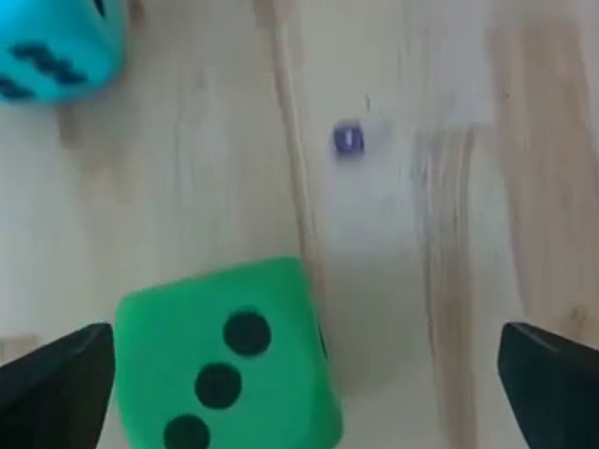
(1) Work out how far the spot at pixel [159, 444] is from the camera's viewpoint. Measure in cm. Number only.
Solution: 19.4
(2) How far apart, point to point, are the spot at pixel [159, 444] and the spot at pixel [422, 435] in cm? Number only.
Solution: 13.2
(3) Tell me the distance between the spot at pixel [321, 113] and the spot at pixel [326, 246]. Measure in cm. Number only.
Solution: 6.5
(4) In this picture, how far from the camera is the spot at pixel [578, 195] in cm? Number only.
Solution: 27.3
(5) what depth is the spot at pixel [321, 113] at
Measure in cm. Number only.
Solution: 28.2
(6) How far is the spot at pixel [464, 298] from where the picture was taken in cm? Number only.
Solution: 27.2
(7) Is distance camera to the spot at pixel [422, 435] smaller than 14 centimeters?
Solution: no
